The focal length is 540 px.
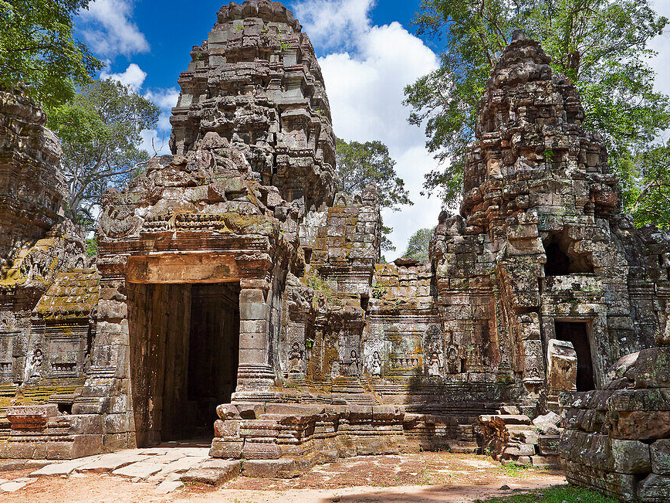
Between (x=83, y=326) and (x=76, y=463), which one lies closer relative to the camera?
(x=76, y=463)

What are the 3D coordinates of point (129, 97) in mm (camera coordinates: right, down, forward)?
(-12231, -9146, 32110)

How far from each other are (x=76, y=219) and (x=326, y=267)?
20706 millimetres

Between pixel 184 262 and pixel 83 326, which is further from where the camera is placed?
pixel 83 326

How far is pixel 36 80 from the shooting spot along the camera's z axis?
13.7 meters

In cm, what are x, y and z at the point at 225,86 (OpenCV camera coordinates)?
(-414, -623, 2025)

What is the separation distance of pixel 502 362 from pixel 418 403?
7.09 feet

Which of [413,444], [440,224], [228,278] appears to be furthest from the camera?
[440,224]

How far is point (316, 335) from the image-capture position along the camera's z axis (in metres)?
12.2

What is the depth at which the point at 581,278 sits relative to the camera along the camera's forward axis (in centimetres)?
1211

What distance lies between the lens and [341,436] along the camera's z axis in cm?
1073

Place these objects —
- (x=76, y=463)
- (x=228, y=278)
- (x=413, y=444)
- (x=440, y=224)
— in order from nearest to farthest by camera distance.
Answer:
1. (x=76, y=463)
2. (x=228, y=278)
3. (x=413, y=444)
4. (x=440, y=224)

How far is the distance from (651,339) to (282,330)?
8.37 m

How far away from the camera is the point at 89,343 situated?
39.6ft

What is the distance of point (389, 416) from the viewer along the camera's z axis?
11505 millimetres

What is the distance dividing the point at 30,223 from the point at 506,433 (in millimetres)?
14036

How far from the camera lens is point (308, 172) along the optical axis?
18.9 meters

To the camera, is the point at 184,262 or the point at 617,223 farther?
the point at 617,223

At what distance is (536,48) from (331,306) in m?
9.53

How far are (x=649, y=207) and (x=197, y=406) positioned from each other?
57.3 feet

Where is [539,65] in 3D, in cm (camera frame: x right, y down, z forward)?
(569, -519, 1476)

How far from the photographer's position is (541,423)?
10014mm

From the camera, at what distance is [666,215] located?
19513mm
